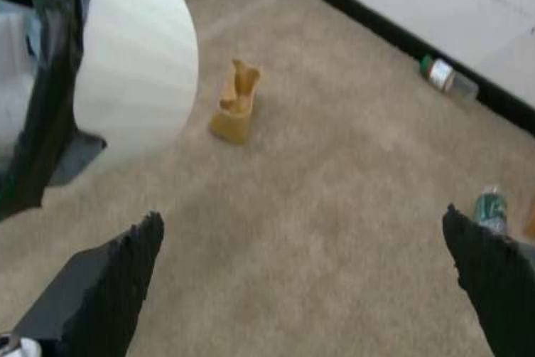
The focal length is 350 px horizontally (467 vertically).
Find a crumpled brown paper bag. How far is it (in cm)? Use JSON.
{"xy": [237, 101], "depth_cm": 78.8}
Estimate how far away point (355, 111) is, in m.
0.920
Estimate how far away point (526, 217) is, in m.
0.778
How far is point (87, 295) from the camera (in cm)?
8.0
